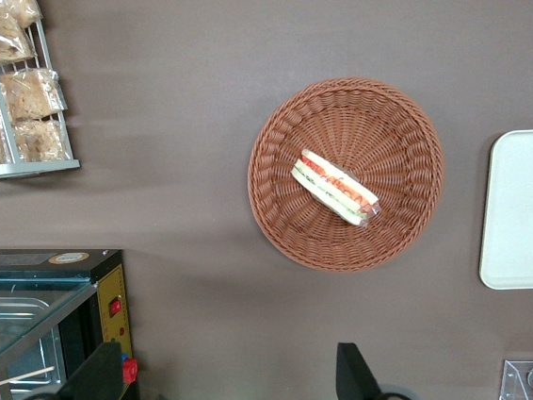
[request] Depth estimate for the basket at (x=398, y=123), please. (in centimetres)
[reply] 55.3 centimetres
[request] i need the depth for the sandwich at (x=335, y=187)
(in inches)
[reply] 20.5 inches
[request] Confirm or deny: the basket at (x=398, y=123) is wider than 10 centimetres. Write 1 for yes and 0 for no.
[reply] 1
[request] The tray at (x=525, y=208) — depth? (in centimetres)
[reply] 60.1 centimetres
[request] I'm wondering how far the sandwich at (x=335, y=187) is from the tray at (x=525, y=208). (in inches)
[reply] 13.5 inches
